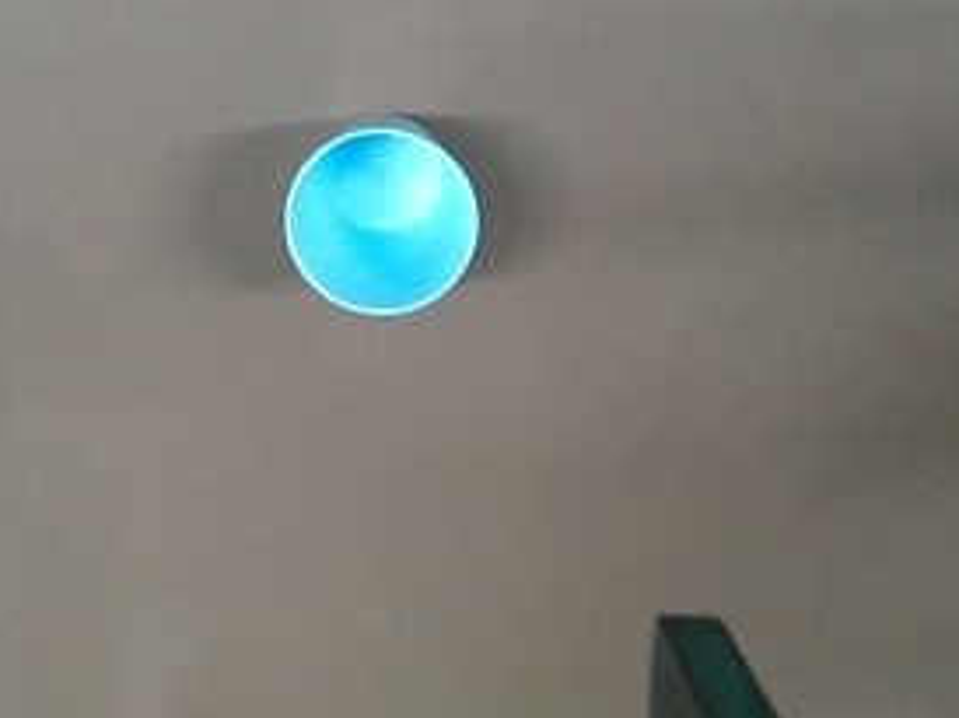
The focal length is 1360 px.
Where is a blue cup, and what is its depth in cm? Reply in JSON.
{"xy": [379, 215], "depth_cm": 61.8}
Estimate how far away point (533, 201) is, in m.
0.63
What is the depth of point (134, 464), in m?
0.66
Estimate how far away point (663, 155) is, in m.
0.62
